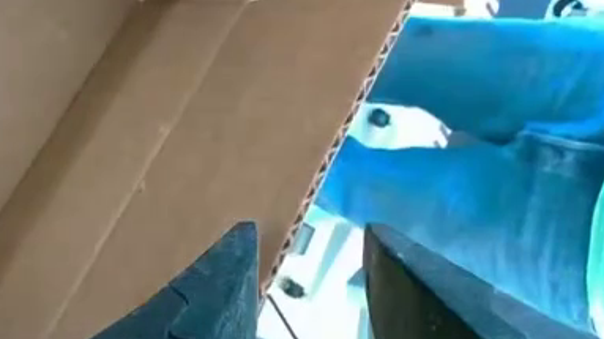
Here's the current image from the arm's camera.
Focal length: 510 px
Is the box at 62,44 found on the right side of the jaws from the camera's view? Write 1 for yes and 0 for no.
0

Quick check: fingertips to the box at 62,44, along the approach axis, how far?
16.7 centimetres

